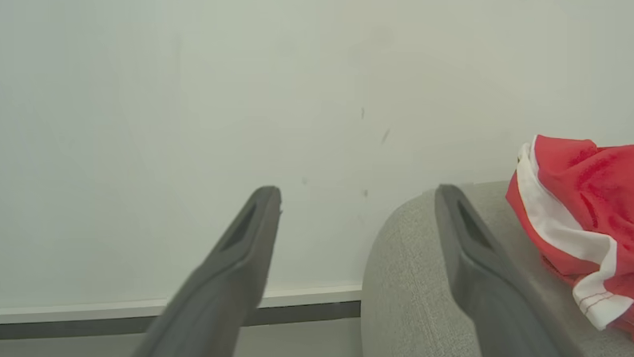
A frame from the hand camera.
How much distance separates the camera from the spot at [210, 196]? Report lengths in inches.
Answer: Its depth is about 24 inches.
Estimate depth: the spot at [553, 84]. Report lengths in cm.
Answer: Its depth is about 50 centimetres.
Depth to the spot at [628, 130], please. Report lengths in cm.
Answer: Somewhere near 52 centimetres.
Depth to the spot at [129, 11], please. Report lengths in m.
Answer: 0.50 metres or so.
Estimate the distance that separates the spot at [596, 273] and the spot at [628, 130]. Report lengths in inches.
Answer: The distance is about 18 inches.
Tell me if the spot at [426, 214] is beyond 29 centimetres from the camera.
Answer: Yes.
